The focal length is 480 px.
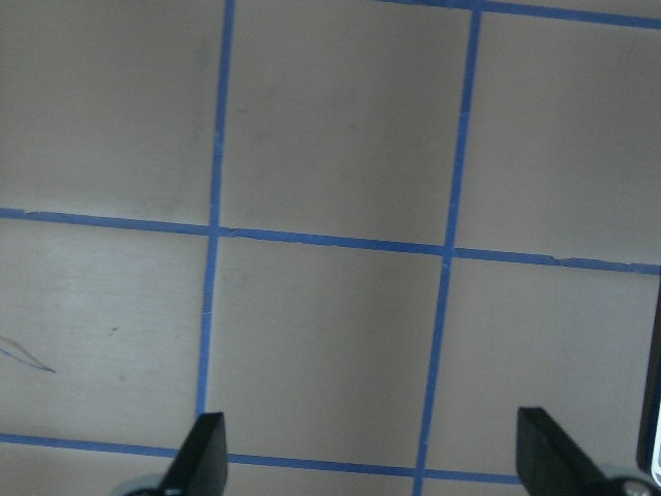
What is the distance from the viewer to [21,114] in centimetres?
47.0

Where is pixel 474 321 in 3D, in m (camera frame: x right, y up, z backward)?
(0.146, -0.076, -0.496)

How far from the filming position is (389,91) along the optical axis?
18.46 inches

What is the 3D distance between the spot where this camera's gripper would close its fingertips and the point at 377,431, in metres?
0.38

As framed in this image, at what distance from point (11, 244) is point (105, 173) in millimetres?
123

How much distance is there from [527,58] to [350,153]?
194 mm

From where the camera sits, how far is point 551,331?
19.59 inches

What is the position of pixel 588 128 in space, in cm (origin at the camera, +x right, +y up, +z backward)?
(25.2, 11.8, -47.4)

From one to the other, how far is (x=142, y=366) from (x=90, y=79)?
29.2 centimetres

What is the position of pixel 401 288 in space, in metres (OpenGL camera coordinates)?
(0.070, -0.042, -0.492)

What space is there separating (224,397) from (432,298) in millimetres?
240

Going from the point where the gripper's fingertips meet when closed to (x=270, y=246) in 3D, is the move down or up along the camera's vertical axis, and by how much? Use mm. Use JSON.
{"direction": "up", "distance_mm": 59}

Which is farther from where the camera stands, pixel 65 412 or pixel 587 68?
pixel 65 412

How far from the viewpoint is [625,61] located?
466mm

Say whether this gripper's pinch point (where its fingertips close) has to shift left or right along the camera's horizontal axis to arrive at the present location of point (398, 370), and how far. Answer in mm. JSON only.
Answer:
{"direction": "right", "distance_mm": 57}

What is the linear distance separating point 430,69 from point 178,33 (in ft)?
0.81

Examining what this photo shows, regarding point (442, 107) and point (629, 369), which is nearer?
point (442, 107)

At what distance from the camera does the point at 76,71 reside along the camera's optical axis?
1.528ft

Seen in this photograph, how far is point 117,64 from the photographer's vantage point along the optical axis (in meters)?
0.47

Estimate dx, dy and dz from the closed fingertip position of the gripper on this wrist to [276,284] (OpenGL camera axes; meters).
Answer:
(-0.069, 0.020, -0.331)

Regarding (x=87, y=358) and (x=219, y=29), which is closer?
(x=219, y=29)

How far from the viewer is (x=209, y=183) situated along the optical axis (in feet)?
1.57

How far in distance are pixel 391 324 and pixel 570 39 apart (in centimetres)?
33.0

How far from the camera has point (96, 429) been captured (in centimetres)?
50.9

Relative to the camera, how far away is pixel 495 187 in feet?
1.57
